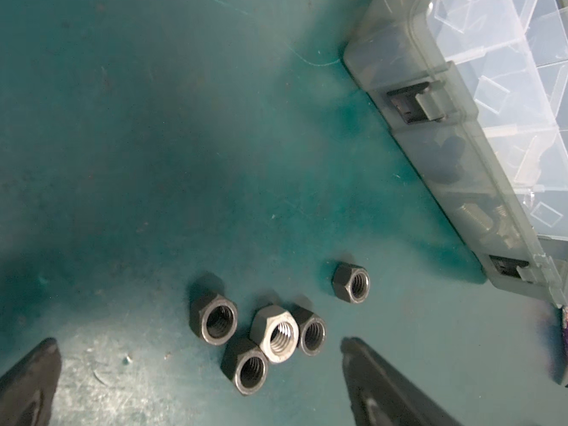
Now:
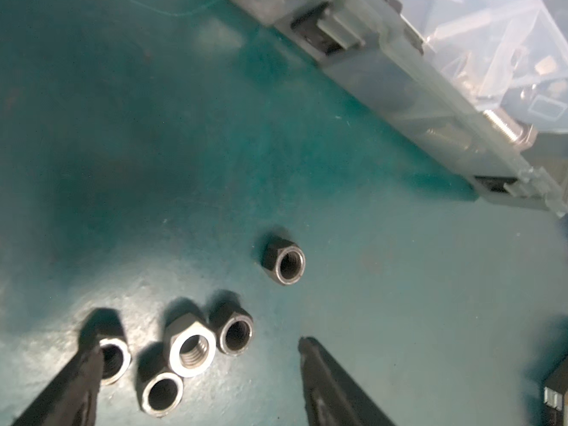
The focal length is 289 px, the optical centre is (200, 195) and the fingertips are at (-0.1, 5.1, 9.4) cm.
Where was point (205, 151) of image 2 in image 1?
[310, 170]
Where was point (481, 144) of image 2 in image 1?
[506, 226]
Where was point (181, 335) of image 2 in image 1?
[275, 318]
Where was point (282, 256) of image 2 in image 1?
[354, 275]
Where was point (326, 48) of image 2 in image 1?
[408, 118]
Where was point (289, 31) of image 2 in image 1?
[382, 99]
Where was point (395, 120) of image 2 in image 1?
[438, 191]
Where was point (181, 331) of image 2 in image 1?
[275, 315]
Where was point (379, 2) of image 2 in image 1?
[465, 91]
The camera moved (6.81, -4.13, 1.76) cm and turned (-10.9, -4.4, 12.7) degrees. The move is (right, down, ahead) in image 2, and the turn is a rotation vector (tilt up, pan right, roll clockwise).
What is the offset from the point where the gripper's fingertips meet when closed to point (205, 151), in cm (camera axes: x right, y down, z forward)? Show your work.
Same point in image 1: (310, 170)
Lens distortion: small
Corrected for the turn = (310, 170) rotated by (10.9, 4.4, -12.7) degrees = (326, 83)
Shift in x = 326 - 205 = 121 px
Pixels from centre = 326 - 200 = 126 px
Depth = (focal length · move right - pixels from centre · move ahead) / shift = (289 · 6.81 - 126 · 1.76) / 121 = (1968.09 - 221.76) / 121 = 1746.33 / 121 = 14.4 cm
Right of the camera = (x - centre x) · depth / focal length = (205 - 200) · 14.4 / 289 = 0.2 cm
Down from the camera = (y - centre y) · depth / focal length = (151 - 195) · 14.4 / 289 = -2.2 cm
Offset = (right, down, depth) - fingertips = (0.2, -2.2, 14.4) - (-0.1, 5.1, 9.4) = (0.3, -7.3, 5.0) cm
Between the fingers? no
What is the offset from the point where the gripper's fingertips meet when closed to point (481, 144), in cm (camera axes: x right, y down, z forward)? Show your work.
Same point in image 1: (506, 226)
Lens distortion: small
Corrected for the turn = (506, 226) rotated by (10.9, 4.4, -12.7) degrees = (558, 93)
Shift in x = 558 - 481 = 77 px
Pixels from centre = 558 - 200 = 358 px
Depth = (focal length · move right - pixels from centre · move ahead) / shift = (289 · 6.81 - 358 · 1.76) / 77 = (1968.09 - 630.08) / 77 = 1338.01 / 77 = 17.4 cm
Right of the camera ≈ 17.0 cm
Down from the camera ≈ -2.8 cm
Offset = (right, down, depth) - fingertips = (17.0, -2.8, 17.4) - (-0.1, 5.1, 9.4) = (17.1, -7.9, 8.0) cm
Between the fingers? no
